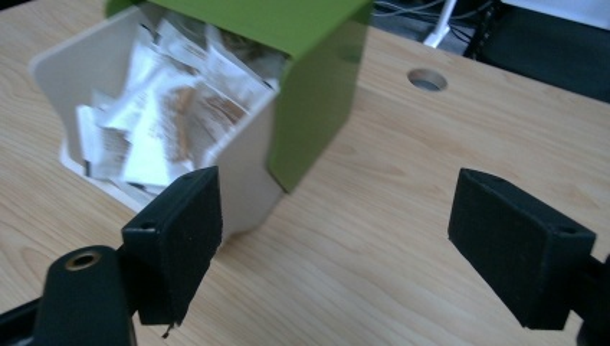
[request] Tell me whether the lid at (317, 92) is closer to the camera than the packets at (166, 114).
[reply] no
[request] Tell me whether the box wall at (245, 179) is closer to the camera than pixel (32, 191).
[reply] yes
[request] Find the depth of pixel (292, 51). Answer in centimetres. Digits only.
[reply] 17.0
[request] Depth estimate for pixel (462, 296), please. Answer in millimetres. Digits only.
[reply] 220
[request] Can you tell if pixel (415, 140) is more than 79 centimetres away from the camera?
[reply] no
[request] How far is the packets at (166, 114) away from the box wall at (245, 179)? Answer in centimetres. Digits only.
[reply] 6.0
